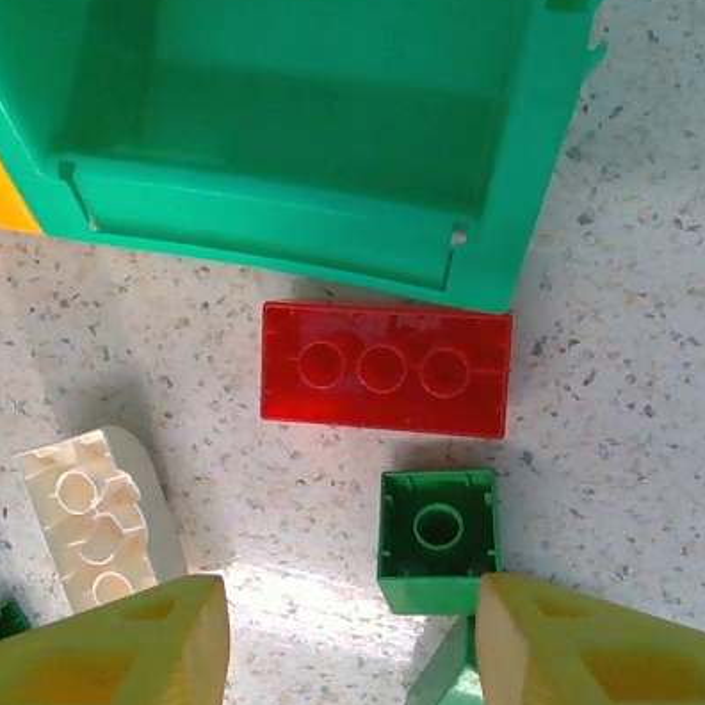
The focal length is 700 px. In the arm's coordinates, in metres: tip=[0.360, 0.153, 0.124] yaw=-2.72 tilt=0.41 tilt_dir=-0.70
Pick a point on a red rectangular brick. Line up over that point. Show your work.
Red rectangular brick: pixel (387, 367)
Going straight down, the gripper lands at: (420, 434)
Error right in the picture ≈ -0.006 m
Error up in the picture ≈ 0.023 m
Picture right, in the arm's axes = (cos(yaw), sin(yaw)) = (cos(-2.72), sin(-2.72)) = (-0.912, -0.409)
Picture up, in the arm's axes = (-sin(yaw), cos(yaw)) = (0.409, -0.912)
Move = error right · picture right + error up · picture up = -0.006 · (-0.912, -0.409) + 0.023 · (0.409, -0.912) = (0.015, -0.019) m
New position = tip + move = (0.360, 0.153) + (0.015, -0.019) = (0.375, 0.134) m
Distance to move = √(0.015² + (-0.019)²) = 0.024 m
Lined up to begin with (within 0.02 m)? 0.024 ≥ 0.02, so no
